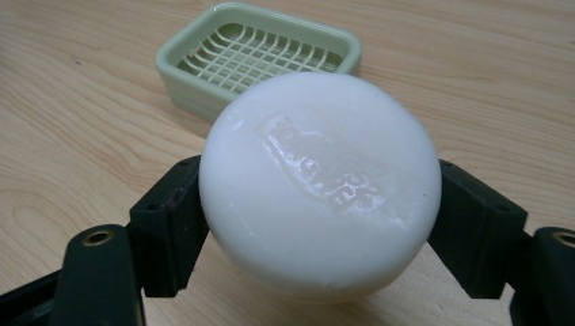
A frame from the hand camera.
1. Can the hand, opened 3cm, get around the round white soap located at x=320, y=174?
no
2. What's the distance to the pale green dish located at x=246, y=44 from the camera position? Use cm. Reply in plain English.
Approximately 21.5cm.
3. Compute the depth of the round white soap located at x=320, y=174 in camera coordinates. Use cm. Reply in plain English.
Maybe 6.9cm.
